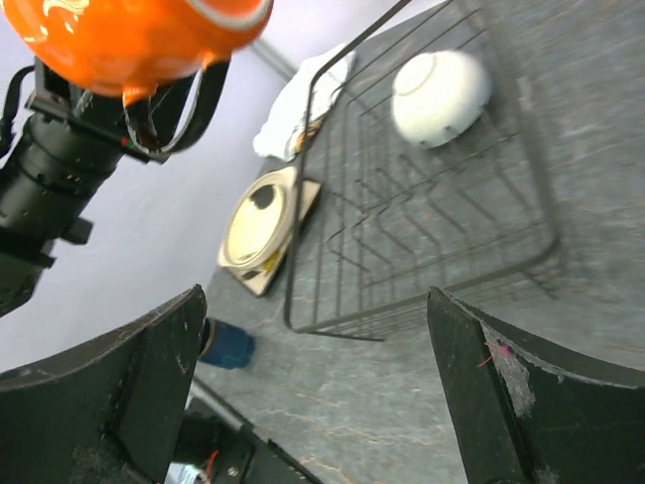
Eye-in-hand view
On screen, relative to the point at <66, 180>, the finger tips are lower.
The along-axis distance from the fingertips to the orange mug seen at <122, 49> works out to 2.9 inches.
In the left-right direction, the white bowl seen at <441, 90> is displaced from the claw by 5.3 inches right.
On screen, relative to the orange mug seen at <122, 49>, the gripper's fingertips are lower.
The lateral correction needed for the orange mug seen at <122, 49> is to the left.
